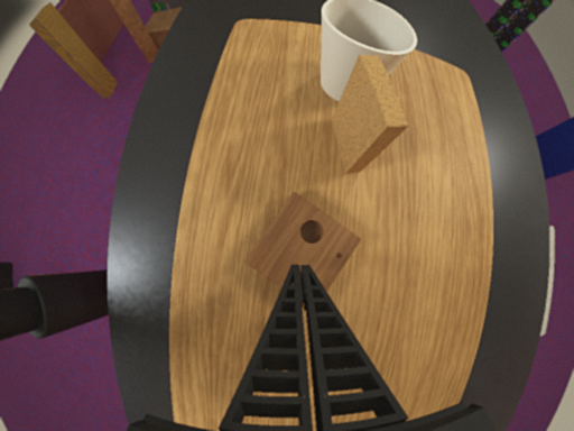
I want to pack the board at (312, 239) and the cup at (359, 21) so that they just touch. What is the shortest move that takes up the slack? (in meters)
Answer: 0.115 m
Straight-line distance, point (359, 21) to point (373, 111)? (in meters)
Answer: 0.135 m
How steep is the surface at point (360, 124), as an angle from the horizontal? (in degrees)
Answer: 90 degrees
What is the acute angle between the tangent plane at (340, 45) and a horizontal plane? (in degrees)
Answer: 82 degrees
